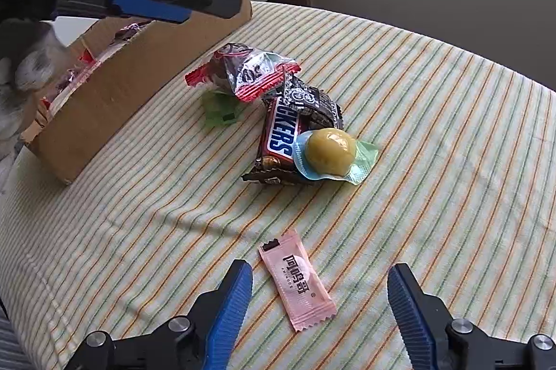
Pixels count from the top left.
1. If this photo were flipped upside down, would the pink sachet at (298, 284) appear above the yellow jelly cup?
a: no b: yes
b
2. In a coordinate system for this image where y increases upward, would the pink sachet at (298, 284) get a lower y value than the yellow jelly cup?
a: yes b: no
a
